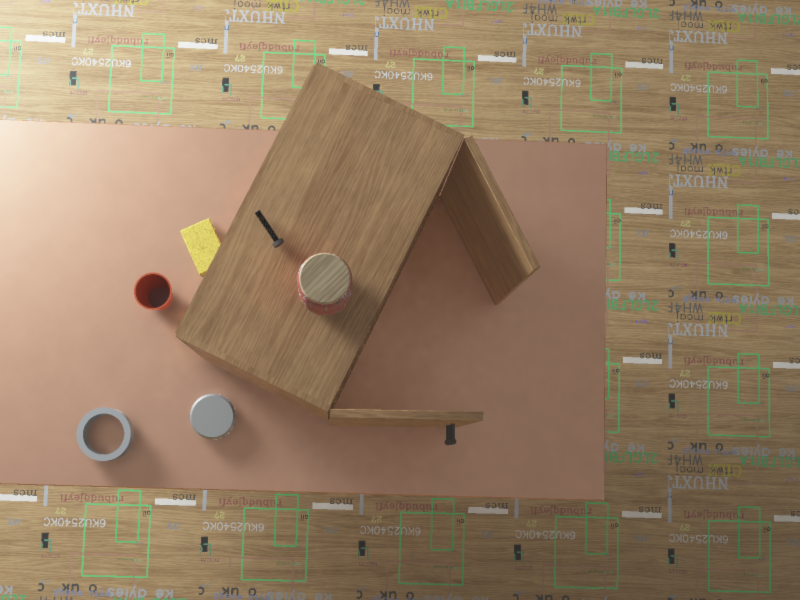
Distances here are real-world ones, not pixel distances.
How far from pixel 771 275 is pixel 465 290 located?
3.445 ft

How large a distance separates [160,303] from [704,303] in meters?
1.399

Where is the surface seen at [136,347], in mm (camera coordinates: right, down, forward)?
(-501, 90, 2488)

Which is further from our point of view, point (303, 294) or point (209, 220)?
point (209, 220)

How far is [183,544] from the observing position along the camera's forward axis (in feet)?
10.077

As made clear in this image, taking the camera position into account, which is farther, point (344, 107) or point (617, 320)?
point (617, 320)

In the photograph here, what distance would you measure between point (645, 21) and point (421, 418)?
1648 mm

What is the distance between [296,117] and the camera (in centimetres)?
207.3

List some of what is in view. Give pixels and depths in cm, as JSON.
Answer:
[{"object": "bolt", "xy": [269, 230], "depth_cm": 203.5}, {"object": "cup", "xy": [153, 291], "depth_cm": 249.9}]

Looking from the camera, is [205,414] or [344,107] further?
[205,414]

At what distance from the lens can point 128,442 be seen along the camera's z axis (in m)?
2.419

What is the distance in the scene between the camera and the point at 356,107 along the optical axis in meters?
2.080

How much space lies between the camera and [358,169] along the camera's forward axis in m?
2.068

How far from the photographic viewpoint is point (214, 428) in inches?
96.18

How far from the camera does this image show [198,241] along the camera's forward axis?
2484mm

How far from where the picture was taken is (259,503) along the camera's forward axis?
309.3 centimetres

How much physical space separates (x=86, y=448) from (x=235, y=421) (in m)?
0.277

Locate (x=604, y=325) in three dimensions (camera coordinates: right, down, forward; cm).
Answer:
(39.7, 5.0, 254.2)
